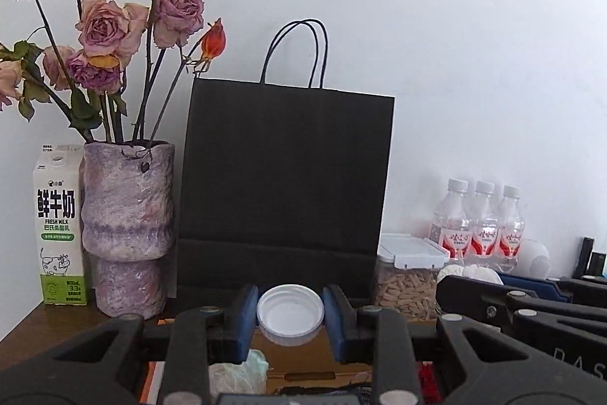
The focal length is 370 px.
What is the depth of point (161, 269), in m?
0.491
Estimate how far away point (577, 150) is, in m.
0.602
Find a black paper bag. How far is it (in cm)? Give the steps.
Location: (285, 188)
Opposite edges: (180, 194), (381, 213)
Span in the image = √((381 − 180)² + (213 − 194)²) = 202 px
Actual span ≈ 25.0 cm
Depth = focal length × actual span ÷ span in the image = 370 × 25.0 ÷ 202 = 45.8 cm
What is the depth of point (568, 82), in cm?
57.3
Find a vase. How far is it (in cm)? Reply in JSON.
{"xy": [128, 228], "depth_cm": 42.2}
